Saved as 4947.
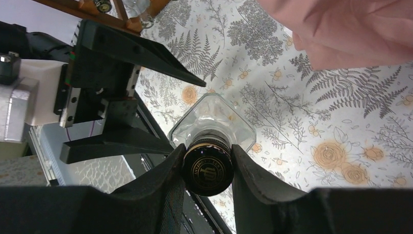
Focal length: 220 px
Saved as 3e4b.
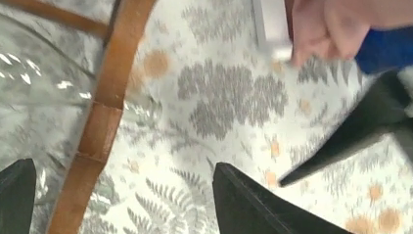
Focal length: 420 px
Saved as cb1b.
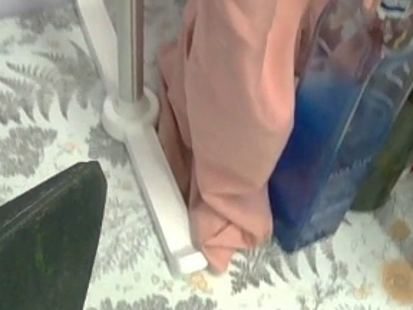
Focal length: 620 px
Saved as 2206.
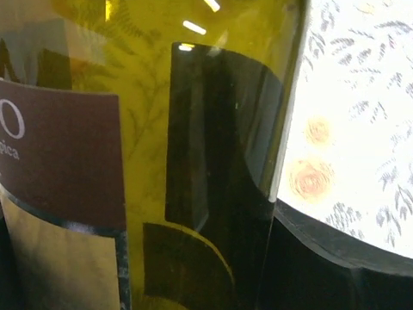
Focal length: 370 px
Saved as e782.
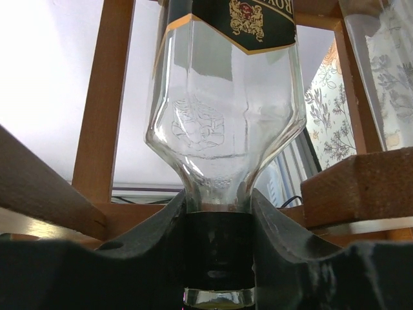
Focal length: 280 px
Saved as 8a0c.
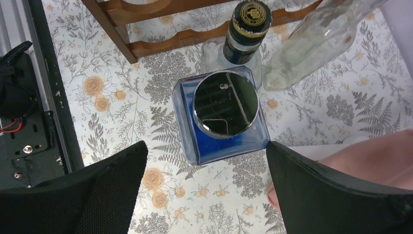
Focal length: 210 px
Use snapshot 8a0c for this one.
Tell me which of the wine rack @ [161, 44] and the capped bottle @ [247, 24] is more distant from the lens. wine rack
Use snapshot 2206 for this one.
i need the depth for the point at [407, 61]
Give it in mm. 335
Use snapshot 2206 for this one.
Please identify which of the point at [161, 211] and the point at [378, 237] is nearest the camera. point at [161, 211]
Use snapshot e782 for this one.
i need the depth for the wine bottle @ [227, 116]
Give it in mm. 106
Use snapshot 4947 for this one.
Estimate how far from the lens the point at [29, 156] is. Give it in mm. 2172
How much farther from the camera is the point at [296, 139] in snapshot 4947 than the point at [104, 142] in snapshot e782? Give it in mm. 177
